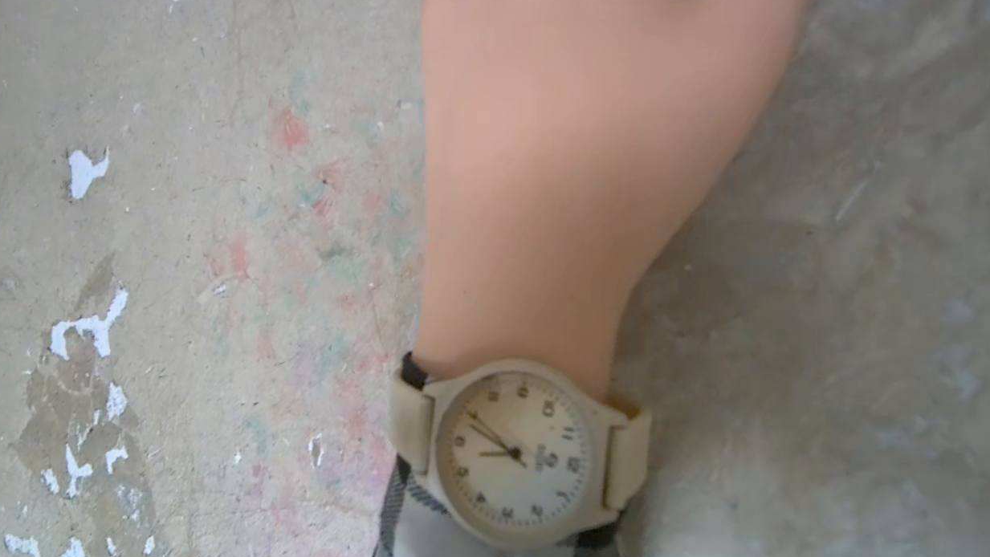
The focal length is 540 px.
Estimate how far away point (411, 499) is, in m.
0.113
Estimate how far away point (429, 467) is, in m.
0.106
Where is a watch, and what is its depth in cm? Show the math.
Position in the image: (525, 454)
Edge pixels: (398, 451), (646, 459)
Size in pixels = √((646 - 398)² + (459 - 451)²) = 248 px
True size ≈ 4.9 cm
Distance from the camera = focal length × true size / size in pixels = 540 × 4.9 / 248 = 10.7 cm
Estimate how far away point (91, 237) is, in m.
0.244
